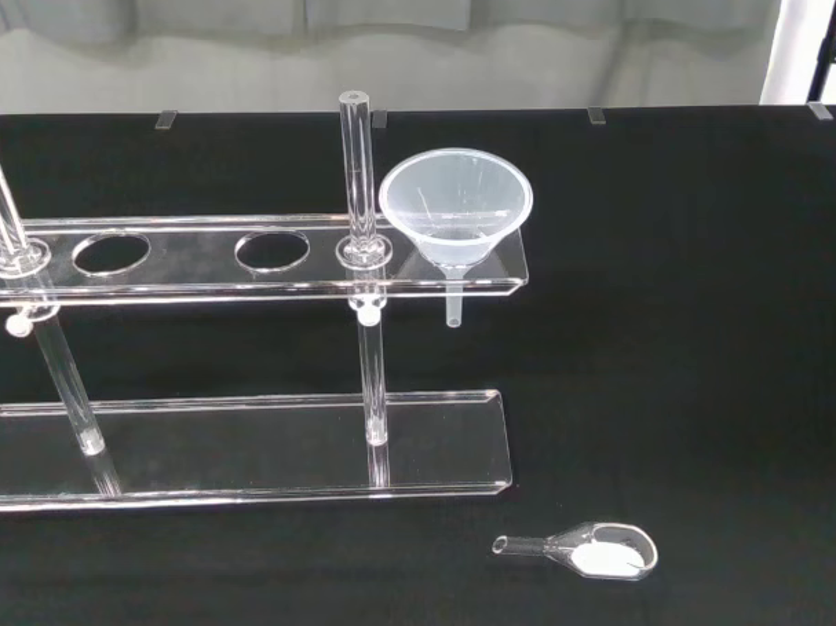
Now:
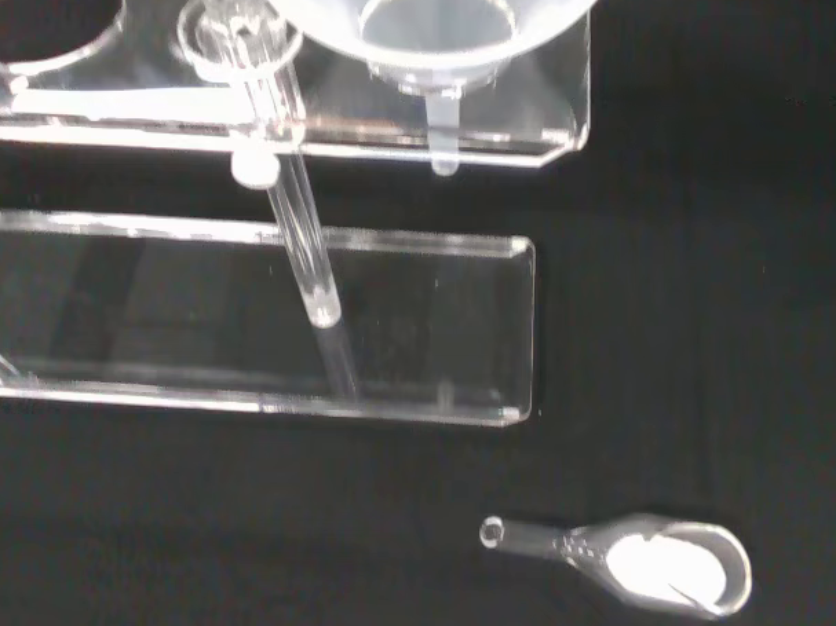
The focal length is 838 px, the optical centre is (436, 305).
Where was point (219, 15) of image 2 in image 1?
[356, 244]
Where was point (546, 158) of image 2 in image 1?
[510, 291]
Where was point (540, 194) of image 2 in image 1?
[500, 366]
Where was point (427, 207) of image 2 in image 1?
[431, 378]
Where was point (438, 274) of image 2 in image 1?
[445, 413]
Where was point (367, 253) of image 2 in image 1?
[400, 406]
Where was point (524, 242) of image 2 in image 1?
[494, 392]
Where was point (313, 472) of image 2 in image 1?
[380, 529]
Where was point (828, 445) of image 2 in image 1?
[694, 486]
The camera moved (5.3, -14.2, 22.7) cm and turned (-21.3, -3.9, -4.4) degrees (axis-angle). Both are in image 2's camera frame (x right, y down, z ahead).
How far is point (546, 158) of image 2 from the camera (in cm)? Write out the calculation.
Match in image 1: (510, 291)
Lens distortion: small
Corrected for the turn = (510, 291) rotated by (21.3, 3.9, 4.4) degrees = (590, -30)
Parallax in y = -30 − 158 = -188 px
Pixels from centre = -30 − 305 = -335 px
Depth = (focal length × move down − pixels from centre × move ahead) / parallax = (838 × (-14.2) − (-335) × 22.7) / (-188) = (-11899.6 − (-7604.5)) / (-188) = -4295.1 / (-188) = 22.8 cm
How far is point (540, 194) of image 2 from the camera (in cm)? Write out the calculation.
Match in image 1: (500, 366)
Lens distortion: small
Corrected for the turn = (500, 366) rotated by (21.3, 3.9, 4.4) degrees = (570, 53)
Parallax in y = 53 − 194 = -141 px
Pixels from centre = 53 − 305 = -252 px
Depth = (focal length × move down − pixels from centre × move ahead) / parallax = (838 × (-14.2) − (-252) × 22.7) / (-141) = (-11899.6 − (-5720.4)) / (-141) = -6179.2 / (-141) = 43.8 cm
